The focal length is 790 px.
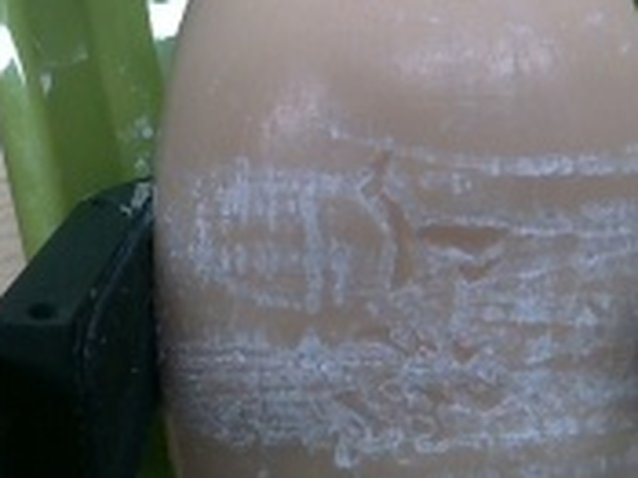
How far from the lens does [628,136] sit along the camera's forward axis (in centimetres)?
6.9

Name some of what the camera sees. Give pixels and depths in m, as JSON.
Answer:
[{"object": "soap bar", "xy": [413, 268], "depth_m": 0.068}]

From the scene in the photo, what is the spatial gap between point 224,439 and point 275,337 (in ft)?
0.042

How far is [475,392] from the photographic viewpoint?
7.2 centimetres

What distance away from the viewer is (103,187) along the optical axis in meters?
0.102

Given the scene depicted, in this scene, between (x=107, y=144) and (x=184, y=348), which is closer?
(x=184, y=348)

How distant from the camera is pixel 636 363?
74mm

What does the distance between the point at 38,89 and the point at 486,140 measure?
58mm

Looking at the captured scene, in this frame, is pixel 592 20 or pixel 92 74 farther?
pixel 92 74

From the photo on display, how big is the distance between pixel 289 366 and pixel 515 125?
0.029 meters

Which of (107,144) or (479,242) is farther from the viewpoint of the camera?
(107,144)

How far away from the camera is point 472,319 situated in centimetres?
7.0

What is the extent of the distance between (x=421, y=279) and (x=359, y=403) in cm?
1.3

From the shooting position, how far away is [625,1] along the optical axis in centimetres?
7.1

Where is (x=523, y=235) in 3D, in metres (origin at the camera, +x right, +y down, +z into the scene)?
(0.017, 0.000, 0.068)

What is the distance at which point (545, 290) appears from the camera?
2.72 inches

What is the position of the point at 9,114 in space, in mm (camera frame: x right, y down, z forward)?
(-37, -15, 95)

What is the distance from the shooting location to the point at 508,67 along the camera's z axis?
66 mm
